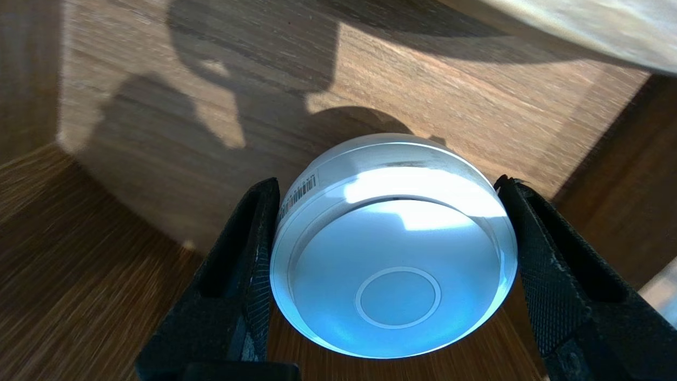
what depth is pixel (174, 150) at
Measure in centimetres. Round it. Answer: Roughly 17 cm.
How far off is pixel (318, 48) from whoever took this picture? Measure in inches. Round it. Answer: 6 in, roughly.
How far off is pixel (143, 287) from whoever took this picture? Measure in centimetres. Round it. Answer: Roughly 16 cm.
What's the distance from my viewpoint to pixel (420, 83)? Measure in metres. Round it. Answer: 0.16 m.
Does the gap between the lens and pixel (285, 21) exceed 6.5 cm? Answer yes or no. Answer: yes
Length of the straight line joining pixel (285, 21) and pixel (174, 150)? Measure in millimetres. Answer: Around 82 mm, point to point.
